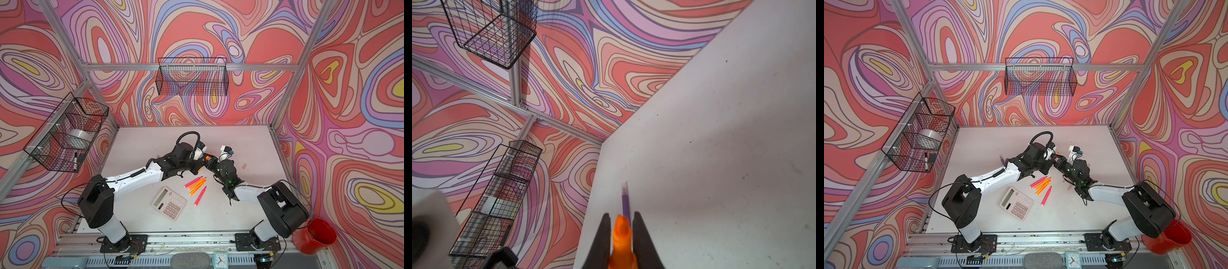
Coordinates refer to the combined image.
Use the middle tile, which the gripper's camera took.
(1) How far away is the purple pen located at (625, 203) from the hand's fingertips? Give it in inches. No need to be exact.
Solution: ~13 inches
